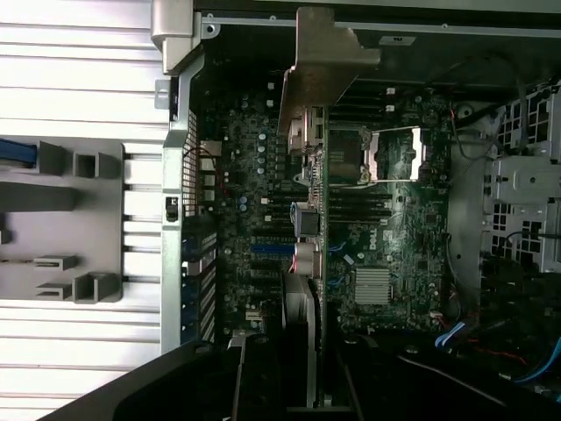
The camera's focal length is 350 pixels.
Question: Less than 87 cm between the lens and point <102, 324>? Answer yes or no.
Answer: yes

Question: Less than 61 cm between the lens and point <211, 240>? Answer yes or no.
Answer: yes

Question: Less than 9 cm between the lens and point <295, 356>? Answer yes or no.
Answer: no

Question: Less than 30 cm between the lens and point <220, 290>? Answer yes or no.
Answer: no

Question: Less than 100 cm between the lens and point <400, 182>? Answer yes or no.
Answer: yes

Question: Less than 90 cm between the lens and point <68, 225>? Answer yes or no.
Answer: yes

